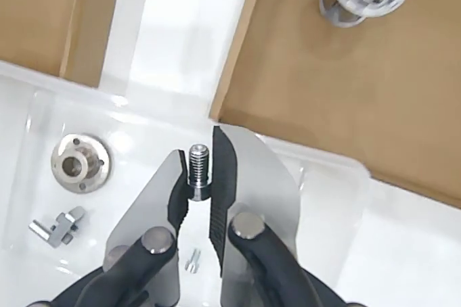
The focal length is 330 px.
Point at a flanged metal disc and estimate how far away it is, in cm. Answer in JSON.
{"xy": [80, 163], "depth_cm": 29.9}
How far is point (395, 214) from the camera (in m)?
0.303
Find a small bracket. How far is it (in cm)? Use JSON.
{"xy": [59, 227], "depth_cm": 29.2}
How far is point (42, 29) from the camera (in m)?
0.303
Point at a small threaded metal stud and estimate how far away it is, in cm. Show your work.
Pixel: (198, 172)
Endpoints: (199, 143), (199, 201)
Apparent size = 201 − 143 = 58 px
Physical size ≈ 2.1 cm
Distance from the camera = focal length × physical size / apparent size = 330 × 2.1 / 58 = 11.9 cm
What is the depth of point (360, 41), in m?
0.285
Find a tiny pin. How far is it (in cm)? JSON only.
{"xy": [193, 256], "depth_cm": 31.7}
